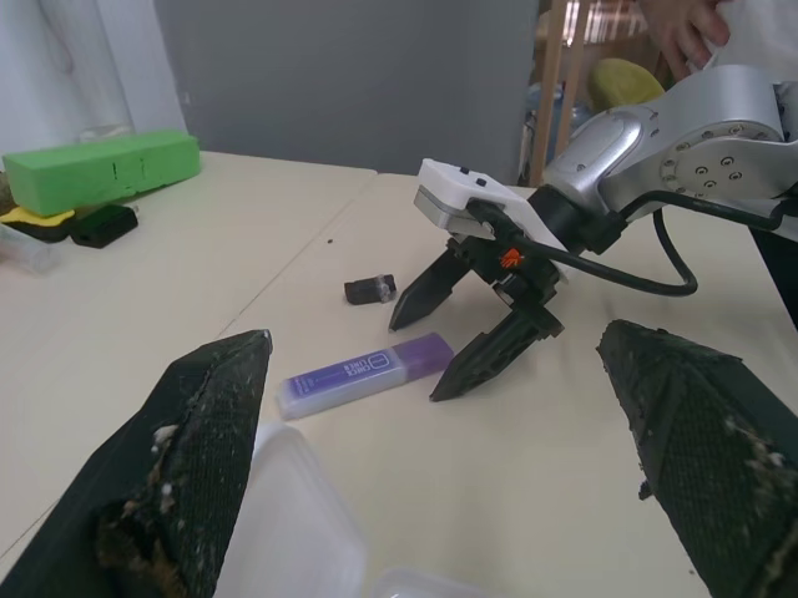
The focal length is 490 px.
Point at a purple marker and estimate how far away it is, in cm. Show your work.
Position in the image: (365, 373)
Edges: (278, 403), (451, 349)
Size in the image = sqrt((451 - 278)^2 + (403 - 349)^2) = 181 px
Physical size ≈ 11.0 cm
Distance = focal length * physical size / size in the image = 490 * 11.0 / 181 = 29.8 cm
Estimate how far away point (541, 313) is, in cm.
27.4
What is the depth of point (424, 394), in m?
0.296
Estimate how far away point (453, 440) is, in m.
0.268
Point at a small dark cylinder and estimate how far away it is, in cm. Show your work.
Position in the image: (370, 288)
Edges: (345, 297), (395, 286)
Size in the image = sqrt((395 - 345)^2 + (297 - 286)^2) = 51 px
Physical size ≈ 3.9 cm
Distance = focal length * physical size / size in the image = 490 * 3.9 / 51 = 37.5 cm
